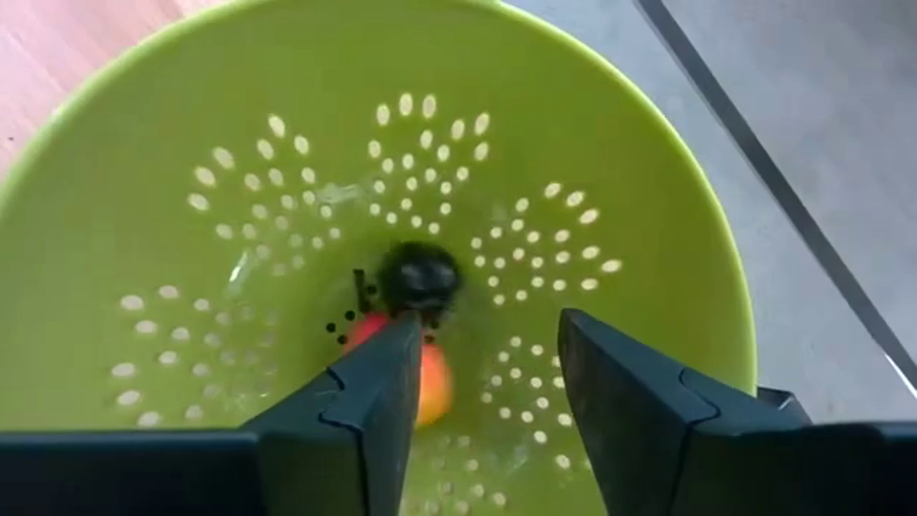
approach-axis distance from the jaw tips to the basket seen at [288, 144]:
1.3 inches.
the red-orange fruit seen at [433, 386] left-right offset from the fingertips:
0.7 inches left.
lateral correction for the basket seen at [288, 144]:
Left.
the dark berry seen at [419, 277] left-right relation to gripper:
Left.
forward gap from the gripper tips along the gripper's axis to the dark berry seen at [419, 277]:
1.6 inches.
